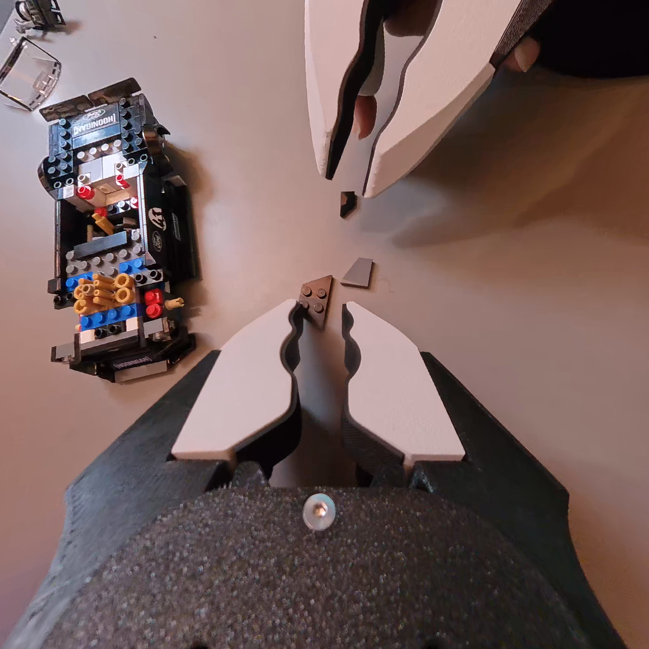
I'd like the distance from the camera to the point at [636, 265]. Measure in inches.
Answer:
5.1
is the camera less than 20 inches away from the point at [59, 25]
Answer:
Yep.
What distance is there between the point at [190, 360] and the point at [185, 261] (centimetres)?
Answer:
5.9
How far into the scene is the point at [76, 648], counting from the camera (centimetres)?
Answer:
3.5
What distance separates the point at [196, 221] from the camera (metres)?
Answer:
0.173
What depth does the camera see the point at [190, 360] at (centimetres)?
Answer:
15.6
